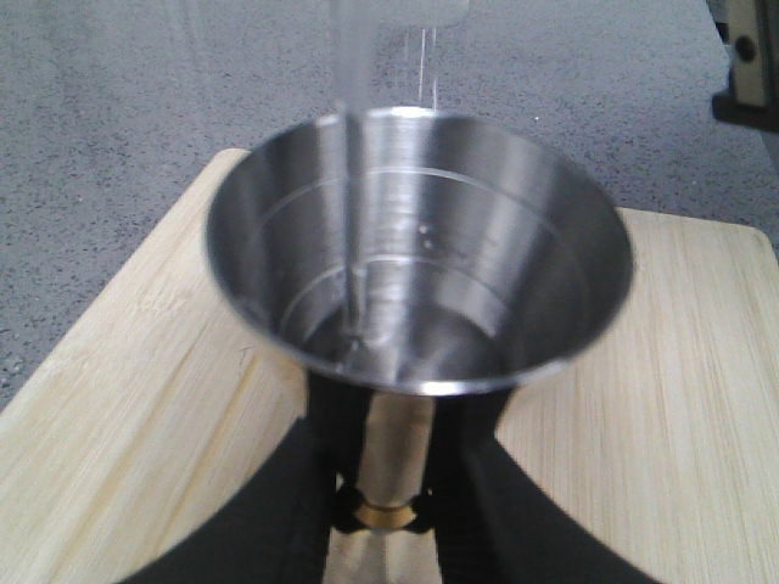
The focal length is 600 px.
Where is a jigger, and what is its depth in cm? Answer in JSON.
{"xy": [420, 250], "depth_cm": 9.4}
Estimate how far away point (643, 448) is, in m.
0.198
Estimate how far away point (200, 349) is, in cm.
22.1
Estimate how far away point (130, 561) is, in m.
0.167
